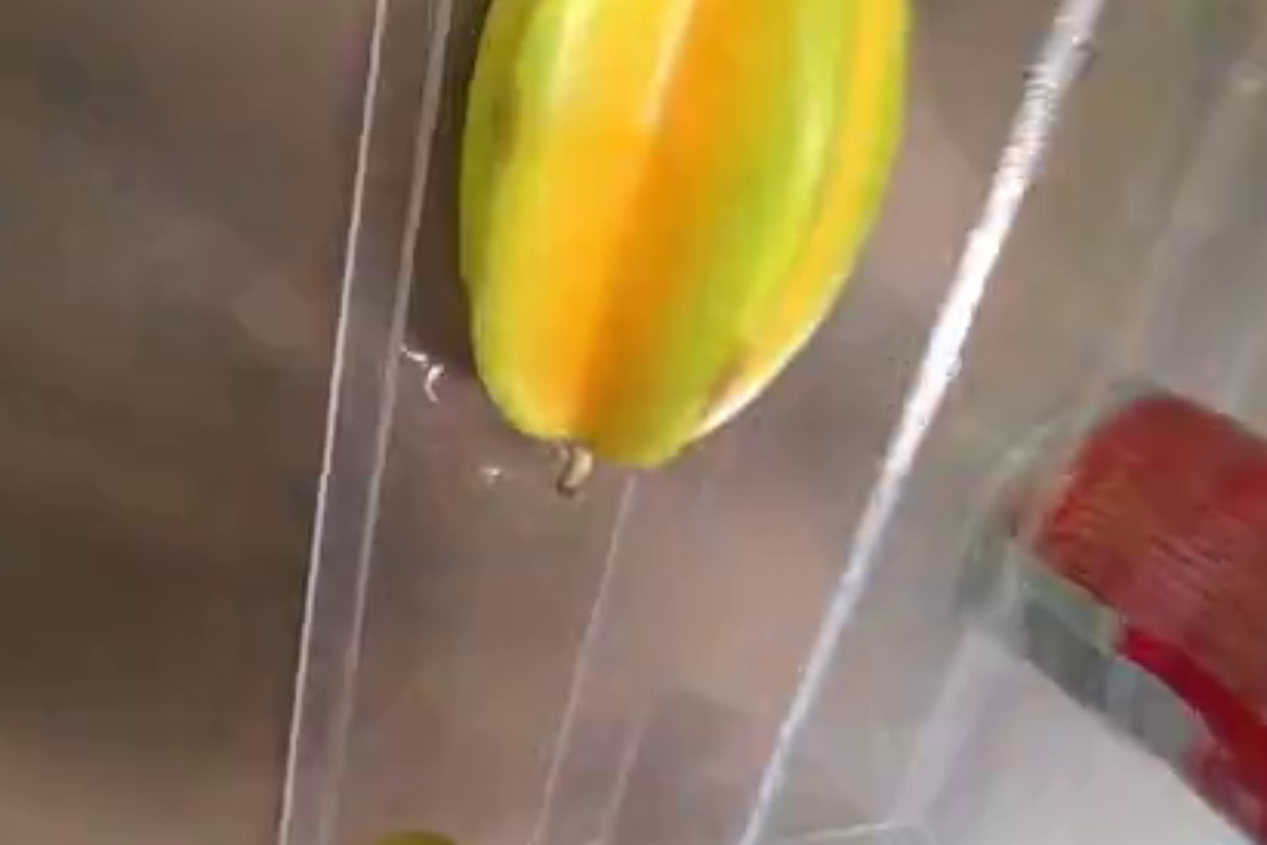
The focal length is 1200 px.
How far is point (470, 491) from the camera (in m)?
0.260
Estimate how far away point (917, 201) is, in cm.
26.2
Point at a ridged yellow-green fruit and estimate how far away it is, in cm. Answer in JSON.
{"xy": [688, 72], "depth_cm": 16.8}
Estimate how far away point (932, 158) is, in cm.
25.7
